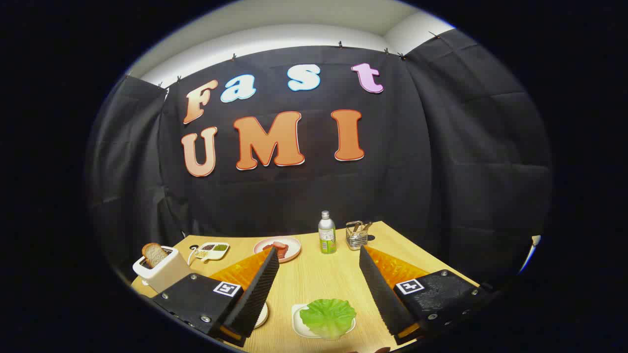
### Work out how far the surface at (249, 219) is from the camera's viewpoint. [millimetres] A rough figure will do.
812

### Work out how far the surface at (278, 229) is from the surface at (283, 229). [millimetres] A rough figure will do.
27

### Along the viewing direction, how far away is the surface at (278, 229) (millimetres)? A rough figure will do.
814

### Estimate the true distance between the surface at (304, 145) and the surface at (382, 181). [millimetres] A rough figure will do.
451

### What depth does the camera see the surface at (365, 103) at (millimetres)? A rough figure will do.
747

